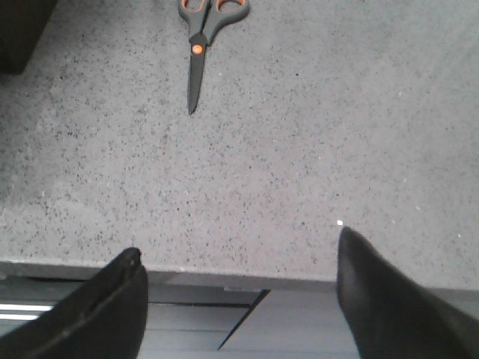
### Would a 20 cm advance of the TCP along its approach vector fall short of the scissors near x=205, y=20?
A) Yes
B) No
A)

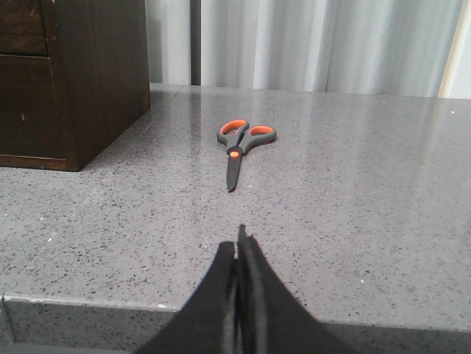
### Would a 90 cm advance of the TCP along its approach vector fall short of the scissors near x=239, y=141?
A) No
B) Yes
A)

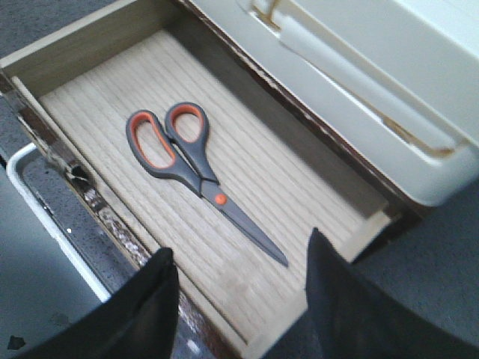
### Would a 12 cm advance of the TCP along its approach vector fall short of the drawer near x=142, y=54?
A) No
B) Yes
B)

